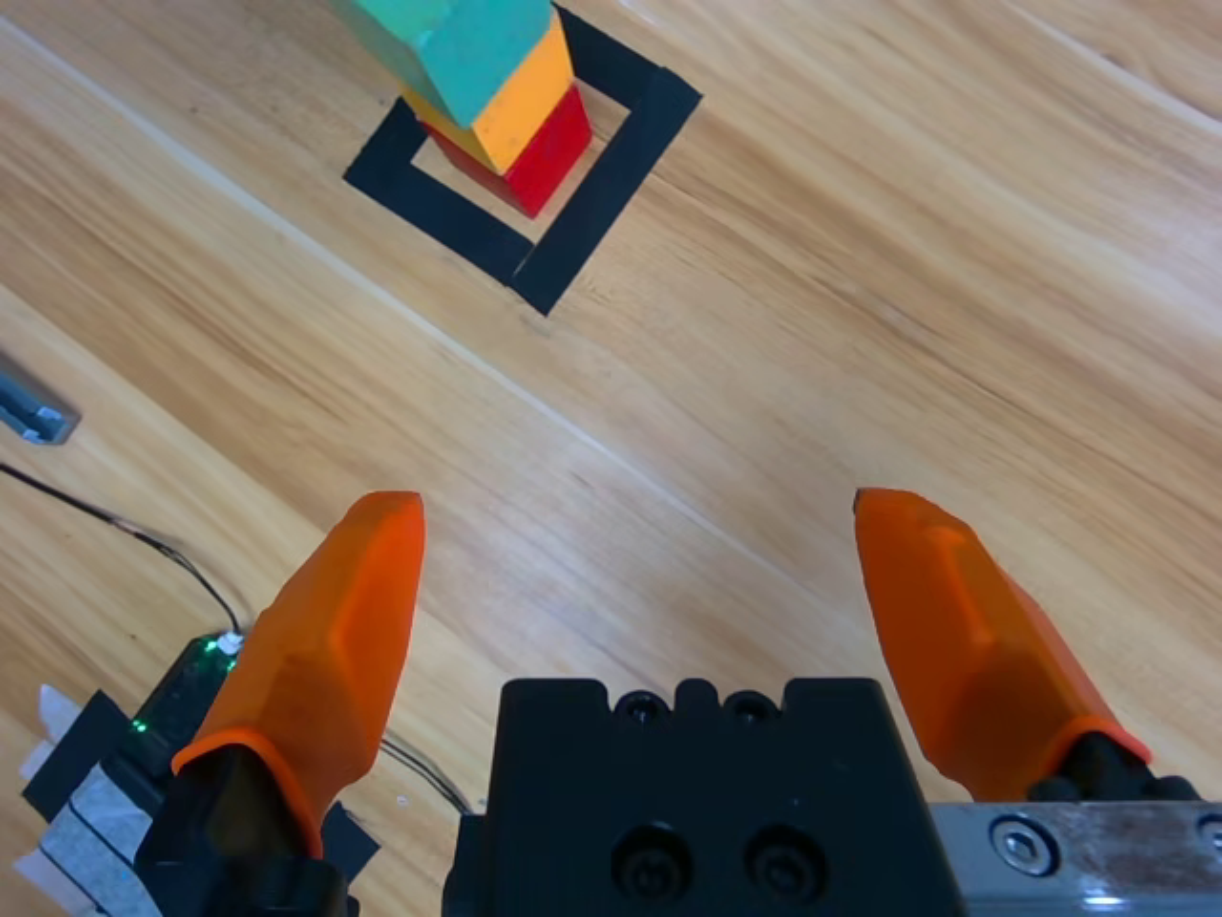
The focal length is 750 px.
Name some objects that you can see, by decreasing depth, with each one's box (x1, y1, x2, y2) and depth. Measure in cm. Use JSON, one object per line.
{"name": "gray metal part", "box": [0, 352, 80, 445], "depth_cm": 29.6}
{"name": "red block", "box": [422, 84, 592, 218], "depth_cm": 26.1}
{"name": "yellow block", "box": [403, 11, 575, 174], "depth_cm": 22.4}
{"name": "teal block", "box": [330, 0, 552, 128], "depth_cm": 18.5}
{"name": "gray metal part", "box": [930, 802, 1222, 917], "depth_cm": 7.2}

